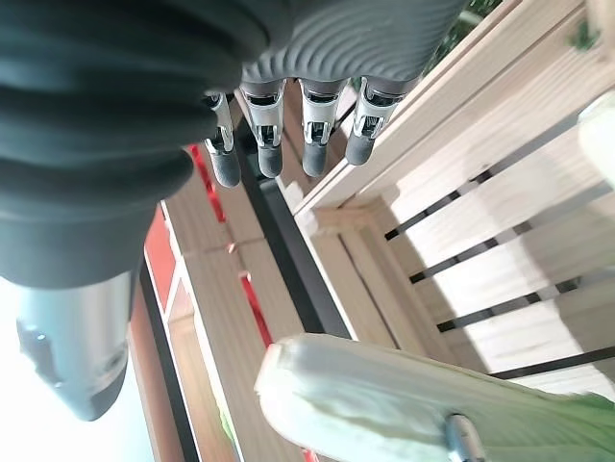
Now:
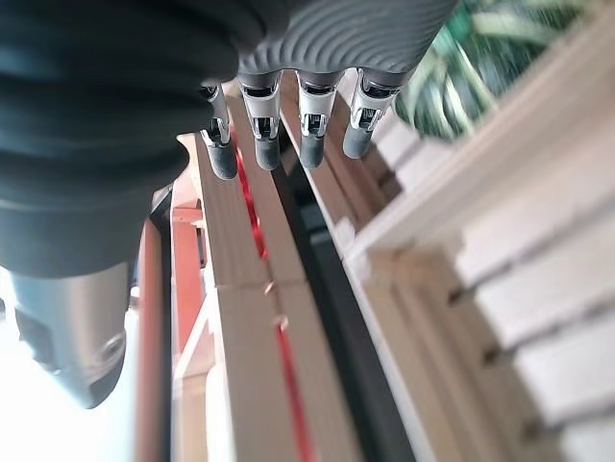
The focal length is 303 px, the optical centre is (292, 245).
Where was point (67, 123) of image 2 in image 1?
on the gripper
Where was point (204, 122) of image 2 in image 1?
on the gripper
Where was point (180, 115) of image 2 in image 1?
on the gripper
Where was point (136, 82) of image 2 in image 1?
on the gripper
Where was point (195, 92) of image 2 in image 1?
on the gripper
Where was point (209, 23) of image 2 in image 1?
on the gripper
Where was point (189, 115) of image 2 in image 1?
on the gripper
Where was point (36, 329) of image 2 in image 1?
on the gripper
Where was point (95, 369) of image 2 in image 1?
on the gripper
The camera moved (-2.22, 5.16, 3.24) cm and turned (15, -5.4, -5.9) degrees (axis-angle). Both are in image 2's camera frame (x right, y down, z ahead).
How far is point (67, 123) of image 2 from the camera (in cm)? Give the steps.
In image 1: it moves with the camera, so can't triangulate
Estimated depth ≈ 4.6 cm
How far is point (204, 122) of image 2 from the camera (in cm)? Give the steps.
In image 1: it moves with the camera, so can't triangulate
Estimated depth ≈ 6.7 cm
